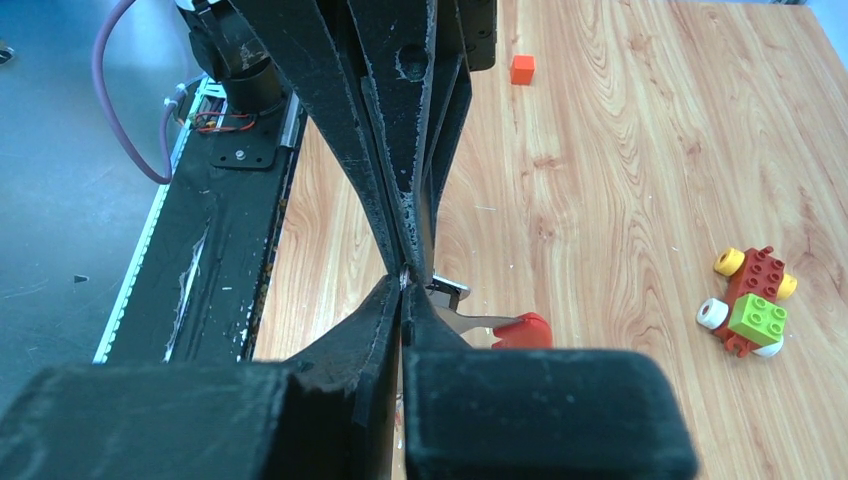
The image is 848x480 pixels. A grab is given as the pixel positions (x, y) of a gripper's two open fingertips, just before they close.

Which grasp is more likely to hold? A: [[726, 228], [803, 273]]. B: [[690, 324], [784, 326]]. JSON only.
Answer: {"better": "B", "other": "slips"}

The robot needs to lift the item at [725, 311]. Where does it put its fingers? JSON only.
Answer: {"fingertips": [[700, 298], [788, 350]]}

